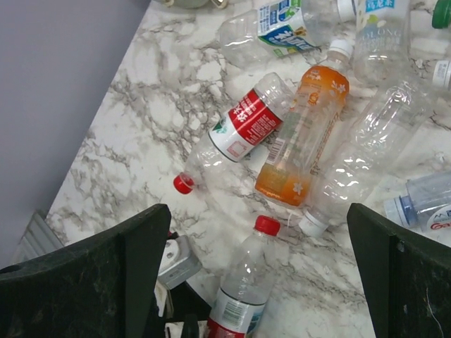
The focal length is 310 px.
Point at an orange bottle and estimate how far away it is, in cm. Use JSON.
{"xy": [284, 181], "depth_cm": 36.5}
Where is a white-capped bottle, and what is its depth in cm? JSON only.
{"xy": [284, 28], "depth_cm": 41.2}
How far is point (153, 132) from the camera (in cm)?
58.2
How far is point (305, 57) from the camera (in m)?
0.458
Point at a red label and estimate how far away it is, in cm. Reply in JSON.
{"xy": [254, 120], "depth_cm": 40.9}
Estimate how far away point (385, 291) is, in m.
0.104
